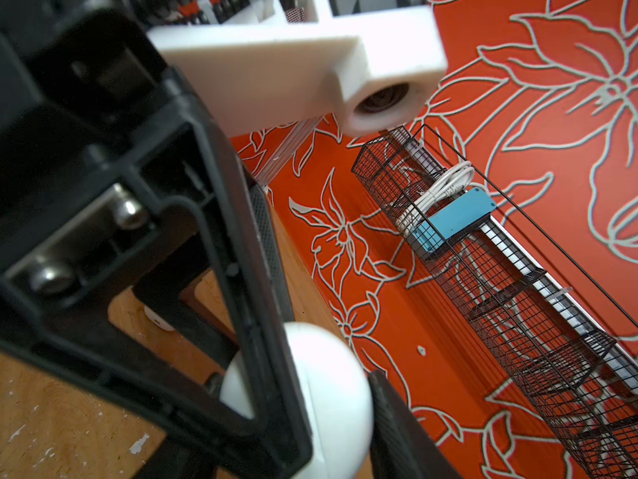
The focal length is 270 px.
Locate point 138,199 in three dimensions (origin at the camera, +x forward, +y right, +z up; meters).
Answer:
(0.057, -0.041, 0.008)

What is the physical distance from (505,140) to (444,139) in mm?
108

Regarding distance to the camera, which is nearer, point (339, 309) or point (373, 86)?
point (373, 86)

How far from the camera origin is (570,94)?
511 mm

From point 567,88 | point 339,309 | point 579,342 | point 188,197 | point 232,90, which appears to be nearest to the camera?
point 188,197

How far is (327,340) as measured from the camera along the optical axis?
0.295ft

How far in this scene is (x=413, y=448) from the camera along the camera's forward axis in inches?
2.58

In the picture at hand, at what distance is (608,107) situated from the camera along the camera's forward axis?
48.6cm

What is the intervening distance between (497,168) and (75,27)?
0.66 m

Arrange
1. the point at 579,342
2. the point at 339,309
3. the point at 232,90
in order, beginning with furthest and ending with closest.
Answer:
the point at 339,309 → the point at 579,342 → the point at 232,90

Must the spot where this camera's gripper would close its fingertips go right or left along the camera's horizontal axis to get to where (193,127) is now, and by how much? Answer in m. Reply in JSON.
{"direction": "left", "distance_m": 0.018}

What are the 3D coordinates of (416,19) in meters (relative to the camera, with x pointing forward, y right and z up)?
(0.080, 0.028, 0.060)

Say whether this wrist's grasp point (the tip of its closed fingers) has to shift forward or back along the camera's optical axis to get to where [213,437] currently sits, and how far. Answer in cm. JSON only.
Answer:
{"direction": "back", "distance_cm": 2.7}

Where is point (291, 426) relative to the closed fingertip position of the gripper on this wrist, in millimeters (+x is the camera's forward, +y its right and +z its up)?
(-28, 2, 4)

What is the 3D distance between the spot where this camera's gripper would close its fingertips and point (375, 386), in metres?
0.03

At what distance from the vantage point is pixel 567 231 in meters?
0.51

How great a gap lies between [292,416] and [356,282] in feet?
2.13

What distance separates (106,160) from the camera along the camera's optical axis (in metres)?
0.05

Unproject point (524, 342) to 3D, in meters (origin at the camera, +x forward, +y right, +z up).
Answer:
(0.512, 0.359, -0.168)

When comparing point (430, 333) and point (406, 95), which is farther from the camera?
point (430, 333)

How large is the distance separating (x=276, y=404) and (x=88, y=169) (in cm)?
6.7

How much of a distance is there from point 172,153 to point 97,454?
1.055 ft

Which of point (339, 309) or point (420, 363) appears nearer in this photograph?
point (420, 363)

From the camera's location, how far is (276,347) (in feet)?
0.22

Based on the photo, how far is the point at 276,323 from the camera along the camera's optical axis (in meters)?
0.07

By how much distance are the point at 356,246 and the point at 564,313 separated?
39.5 cm

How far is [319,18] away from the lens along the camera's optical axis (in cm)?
7.6
